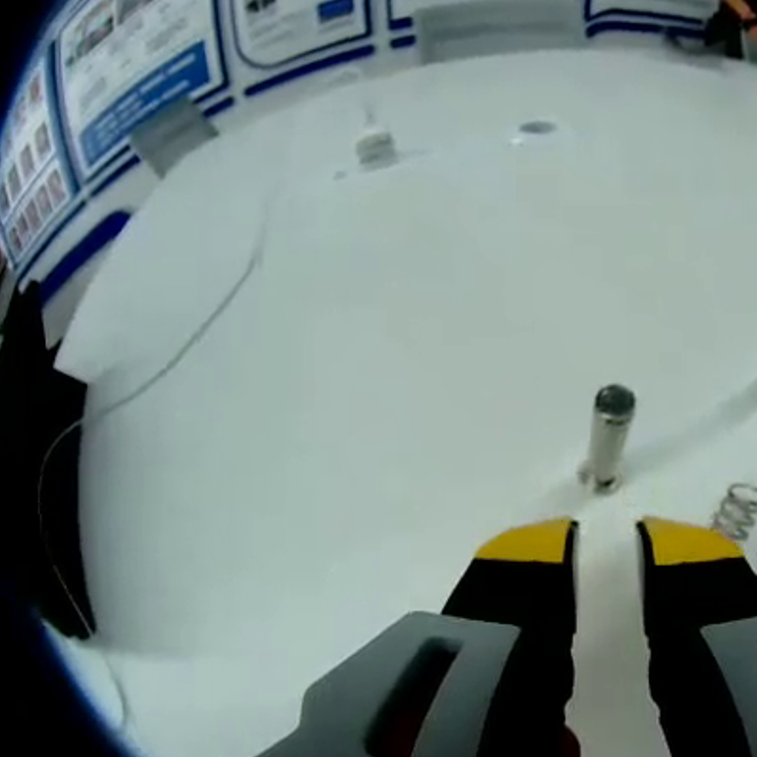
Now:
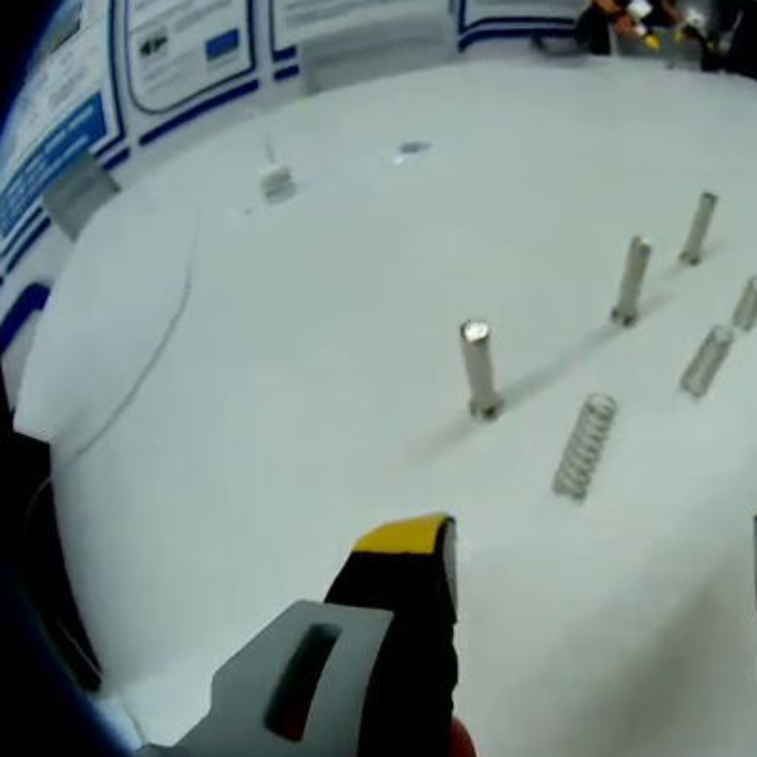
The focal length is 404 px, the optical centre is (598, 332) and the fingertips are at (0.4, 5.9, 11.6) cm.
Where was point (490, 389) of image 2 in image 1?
[614, 463]
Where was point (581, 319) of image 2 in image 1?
[717, 372]
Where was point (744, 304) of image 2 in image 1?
out of view
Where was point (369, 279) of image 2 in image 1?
[471, 278]
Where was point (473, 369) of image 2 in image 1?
[597, 444]
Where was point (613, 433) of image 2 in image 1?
out of view
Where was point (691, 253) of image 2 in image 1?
out of view
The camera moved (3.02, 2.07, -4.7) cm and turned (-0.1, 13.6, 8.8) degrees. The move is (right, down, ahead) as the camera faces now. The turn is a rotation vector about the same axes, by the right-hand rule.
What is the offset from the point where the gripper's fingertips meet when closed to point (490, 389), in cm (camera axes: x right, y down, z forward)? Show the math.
Match in image 1: (614, 463)
Lens distortion: small
Corrected for the turn = (614, 463) rotated by (0.1, -13.6, -8.8) degrees = (538, 467)
Shift in y = 467 - 389 = 78 px
Pixels from centre = 467 - 332 = 135 px
Depth = (focal length * move down - pixels from centre * move ahead) / shift = (404 * 2.07 - 135 * (-4.7)) / 78 = (836.28 - (-634.5)) / 78 = 1470.78 / 78 = 18.9 cm
Right of the camera ~ -5.2 cm
Down from the camera ~ 2.8 cm
Offset = (right, down, depth) - fingertips = (-5.2, 2.8, 18.9) - (0.4, 5.9, 11.6) = (-5.6, -3.1, 7.3) cm
Would closing now pinch that exact spot? no
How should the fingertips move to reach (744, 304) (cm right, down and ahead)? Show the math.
Match in image 1: out of view, so can't triangulate
Estimated depth ~ 27.1 cm
Right of the camera ~ 10.3 cm
Down from the camera ~ -2.0 cm
Offset = (right, down, depth) - fingertips = (10.3, -2.0, 27.1) - (0.4, 5.9, 11.6) = (9.9, -7.9, 15.5) cm
Would closing now pinch that exact spot? no
